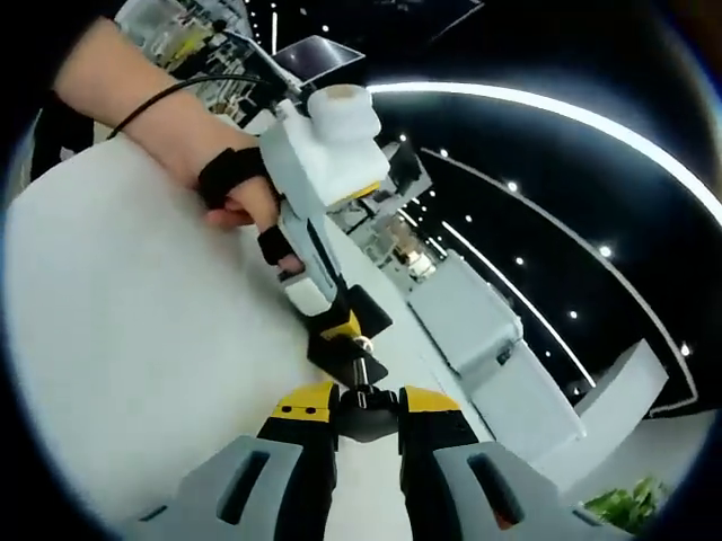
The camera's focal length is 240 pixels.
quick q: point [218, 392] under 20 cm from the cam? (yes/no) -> yes
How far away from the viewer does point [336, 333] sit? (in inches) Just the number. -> 6.7
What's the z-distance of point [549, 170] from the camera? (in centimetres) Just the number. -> 205.9
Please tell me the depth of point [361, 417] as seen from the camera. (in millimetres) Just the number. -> 97
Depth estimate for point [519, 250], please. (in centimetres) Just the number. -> 377.9
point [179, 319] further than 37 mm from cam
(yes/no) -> yes
